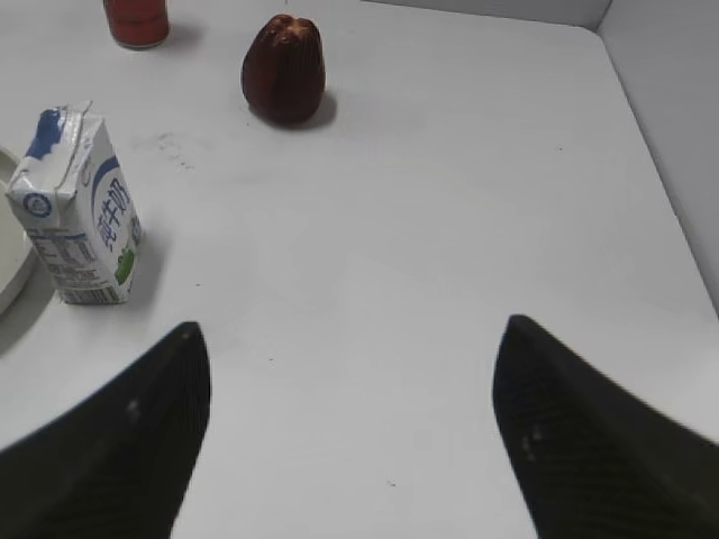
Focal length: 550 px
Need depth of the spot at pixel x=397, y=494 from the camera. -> approx. 315 mm
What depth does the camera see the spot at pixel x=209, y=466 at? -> approx. 313 mm
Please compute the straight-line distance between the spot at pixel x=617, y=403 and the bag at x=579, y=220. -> no bag in this image
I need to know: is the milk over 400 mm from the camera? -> no
